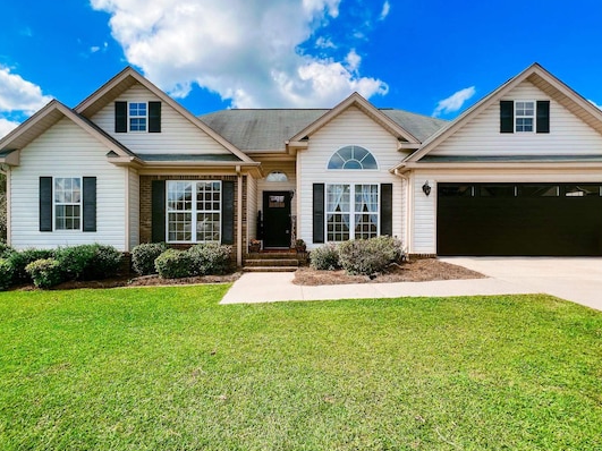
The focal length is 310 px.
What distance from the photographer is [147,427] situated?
8.02 ft

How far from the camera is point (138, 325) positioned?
16.1 ft

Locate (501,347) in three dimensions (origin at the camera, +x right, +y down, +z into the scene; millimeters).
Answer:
(2571, 1579, 4058)

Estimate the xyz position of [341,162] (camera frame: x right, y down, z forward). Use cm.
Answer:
(151, -237, 1185)

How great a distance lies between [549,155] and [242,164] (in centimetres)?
1116

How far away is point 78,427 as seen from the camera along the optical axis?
7.99 feet

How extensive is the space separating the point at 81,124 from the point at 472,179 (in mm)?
13572

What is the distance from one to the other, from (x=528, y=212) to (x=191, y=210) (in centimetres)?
1236

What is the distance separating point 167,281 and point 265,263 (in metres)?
3.35

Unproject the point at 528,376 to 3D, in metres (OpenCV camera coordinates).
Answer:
(2.40, 1.61, 3.34)

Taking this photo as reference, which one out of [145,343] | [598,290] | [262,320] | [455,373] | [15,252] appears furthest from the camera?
[15,252]

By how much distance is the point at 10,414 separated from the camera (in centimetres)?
259

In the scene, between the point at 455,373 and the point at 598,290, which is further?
the point at 598,290

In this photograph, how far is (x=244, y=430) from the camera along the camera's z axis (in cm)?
245

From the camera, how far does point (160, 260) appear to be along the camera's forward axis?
9138 mm

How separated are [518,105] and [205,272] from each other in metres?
12.7

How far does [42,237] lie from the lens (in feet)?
32.8

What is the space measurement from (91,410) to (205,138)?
996 centimetres

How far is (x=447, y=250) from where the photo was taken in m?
11.8

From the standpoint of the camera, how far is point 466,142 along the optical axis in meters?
11.8

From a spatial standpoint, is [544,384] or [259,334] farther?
[259,334]

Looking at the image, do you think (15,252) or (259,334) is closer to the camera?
(259,334)

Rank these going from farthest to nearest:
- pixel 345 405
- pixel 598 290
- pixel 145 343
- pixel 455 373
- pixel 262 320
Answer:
pixel 598 290 → pixel 262 320 → pixel 145 343 → pixel 455 373 → pixel 345 405
